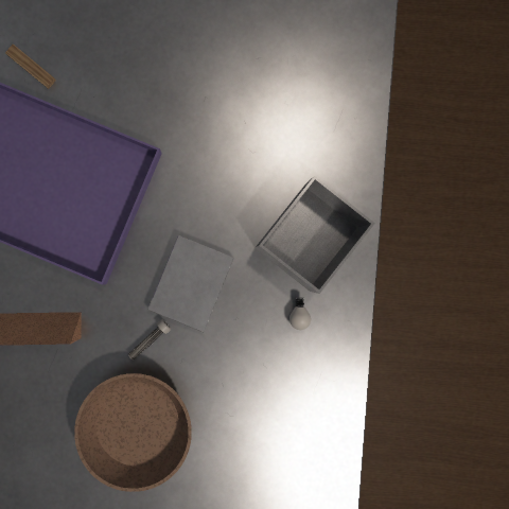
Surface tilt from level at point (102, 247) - 0°
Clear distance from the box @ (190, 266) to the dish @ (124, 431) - 7 cm
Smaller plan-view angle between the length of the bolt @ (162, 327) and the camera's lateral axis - 43°
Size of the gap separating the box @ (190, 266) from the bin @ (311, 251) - 3 cm
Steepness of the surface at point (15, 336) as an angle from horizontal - 57°
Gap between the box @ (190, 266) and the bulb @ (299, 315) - 9 cm
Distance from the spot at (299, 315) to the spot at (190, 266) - 15 cm
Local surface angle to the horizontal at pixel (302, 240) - 0°
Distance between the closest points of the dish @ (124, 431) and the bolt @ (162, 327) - 2 cm
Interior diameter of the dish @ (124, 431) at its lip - 14 cm
